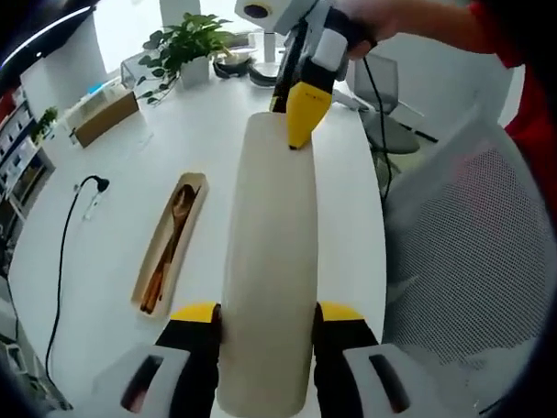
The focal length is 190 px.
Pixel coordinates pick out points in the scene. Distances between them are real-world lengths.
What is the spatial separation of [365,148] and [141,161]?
1.754 feet

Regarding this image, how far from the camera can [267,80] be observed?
574 mm

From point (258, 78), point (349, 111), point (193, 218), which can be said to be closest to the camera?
point (193, 218)

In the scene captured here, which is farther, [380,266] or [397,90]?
[397,90]

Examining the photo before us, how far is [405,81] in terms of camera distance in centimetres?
116.8

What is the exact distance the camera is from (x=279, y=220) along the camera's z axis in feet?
0.358

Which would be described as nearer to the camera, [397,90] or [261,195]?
[261,195]

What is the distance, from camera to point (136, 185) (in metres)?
0.329

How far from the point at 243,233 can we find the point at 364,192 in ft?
0.948

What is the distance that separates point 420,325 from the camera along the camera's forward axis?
172 mm

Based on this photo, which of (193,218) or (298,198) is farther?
(193,218)

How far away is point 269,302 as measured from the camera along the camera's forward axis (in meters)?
0.091

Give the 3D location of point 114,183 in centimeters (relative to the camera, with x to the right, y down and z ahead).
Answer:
(-38.6, -6.4, 33.3)

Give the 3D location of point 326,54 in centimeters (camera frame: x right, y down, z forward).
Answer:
(3.5, -11.2, 10.4)

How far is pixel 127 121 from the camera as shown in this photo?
0.521m

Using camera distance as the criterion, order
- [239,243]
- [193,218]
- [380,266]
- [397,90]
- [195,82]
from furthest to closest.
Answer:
[397,90], [195,82], [193,218], [380,266], [239,243]

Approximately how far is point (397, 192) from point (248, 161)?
0.930 ft

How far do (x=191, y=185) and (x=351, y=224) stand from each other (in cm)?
26.7

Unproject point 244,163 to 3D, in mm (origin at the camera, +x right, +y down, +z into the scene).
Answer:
(-23, -31, 127)

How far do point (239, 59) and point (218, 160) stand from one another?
2.406ft

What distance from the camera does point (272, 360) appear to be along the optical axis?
0.078m

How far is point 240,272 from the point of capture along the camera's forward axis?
3.85 inches

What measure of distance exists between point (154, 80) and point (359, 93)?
1.252 meters
